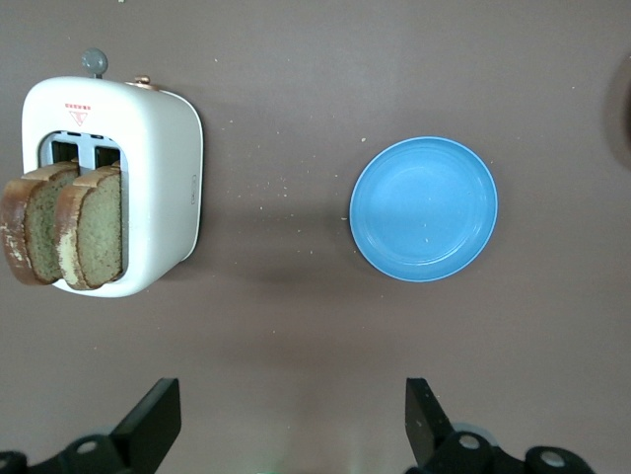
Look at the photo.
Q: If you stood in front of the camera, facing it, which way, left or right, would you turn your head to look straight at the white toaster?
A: Right
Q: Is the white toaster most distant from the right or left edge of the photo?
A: Right
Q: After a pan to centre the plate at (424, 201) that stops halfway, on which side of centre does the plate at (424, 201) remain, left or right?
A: Right
